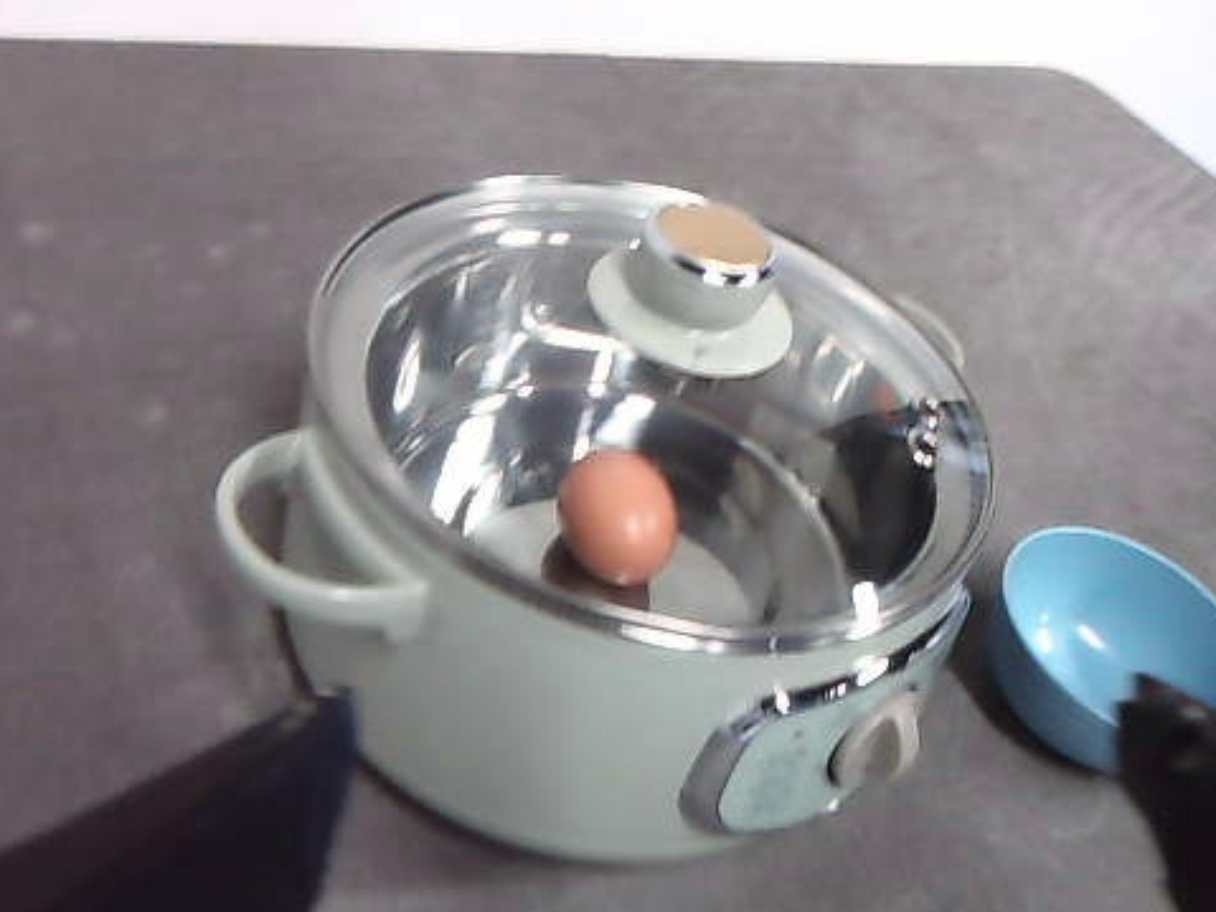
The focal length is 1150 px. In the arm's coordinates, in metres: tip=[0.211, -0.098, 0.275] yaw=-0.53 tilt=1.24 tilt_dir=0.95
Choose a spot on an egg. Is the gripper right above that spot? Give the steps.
Egg: at (618, 514)
Spot straight below the gripper: below the picture
Error right in the picture ≈ 0.001 m
Error up in the picture ≈ 0.231 m
Picture right, in the arm's axes = (cos(yaw), sin(yaw)) = (cos(-0.53), sin(-0.53)) = (0.863, -0.506)
Picture up, in the arm's axes = (-sin(yaw), cos(yaw)) = (0.506, 0.863)
Move = error right * picture right + error up * picture up = 0.001 * (0.863, -0.506) + 0.231 * (0.506, 0.863) = (0.118, 0.199) m
Target = tip + move = (0.211, -0.098) + (0.118, 0.199) = (0.329, 0.101) m
Length of the move = sqrt(0.118^2 + 0.199^2) = 0.231 m
Lined up (within 0.02 m)? 0.231 >= 0.02, so no
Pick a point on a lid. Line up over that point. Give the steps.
Lid: at (511, 328)
Spot straight below the gripper: below the picture
Error right in the picture ≈ -0.052 m
Error up in the picture ≈ 0.300 m
Picture right, in the arm's axes = (cos(yaw), sin(yaw)) = (cos(-0.53), sin(-0.53)) = (0.863, -0.506)
Picture up, in the arm's axes = (-sin(yaw), cos(yaw)) = (0.506, 0.863)
Move = error right * picture right + error up * picture up = -0.052 * (0.863, -0.506) + 0.300 * (0.506, 0.863) = (0.107, 0.285) m
Target = tip + move = (0.211, -0.098) + (0.107, 0.285) = (0.318, 0.187) m
Length of the move = sqrt(0.107^2 + 0.285^2) = 0.304 m
Lined up to begin with (within 0.02 m)? 0.304 >= 0.02, so no
